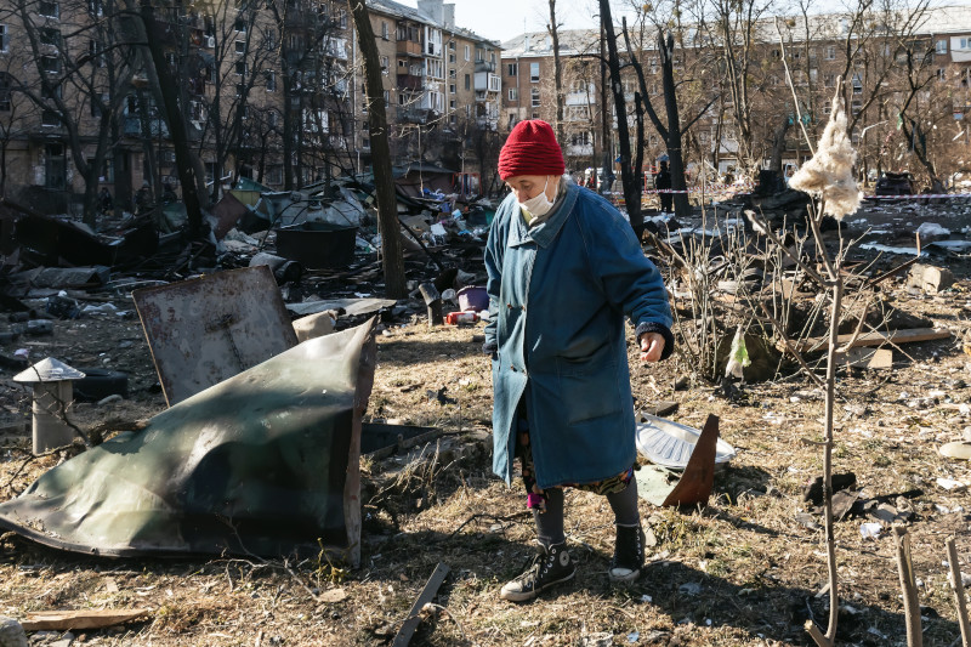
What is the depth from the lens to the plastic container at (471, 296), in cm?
1060.2
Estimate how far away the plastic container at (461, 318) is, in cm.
1005.1
